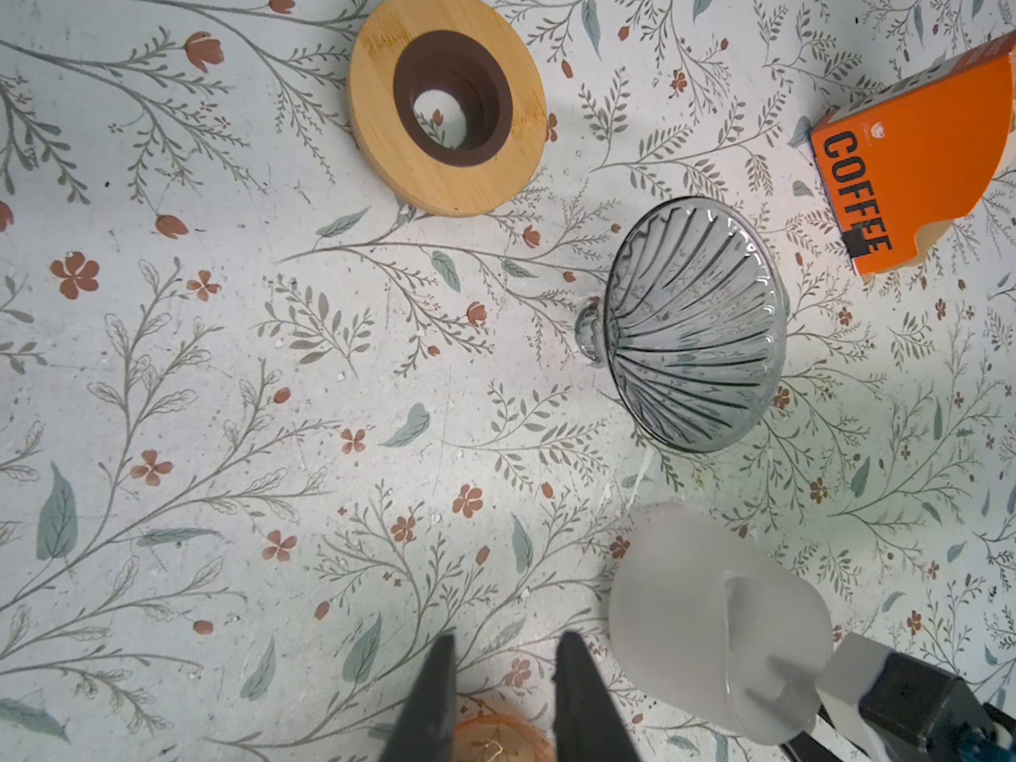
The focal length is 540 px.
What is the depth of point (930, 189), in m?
0.355
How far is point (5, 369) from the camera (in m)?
0.209
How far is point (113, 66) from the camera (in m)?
0.224
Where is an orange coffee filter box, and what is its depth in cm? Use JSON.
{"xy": [912, 152], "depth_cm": 35.2}
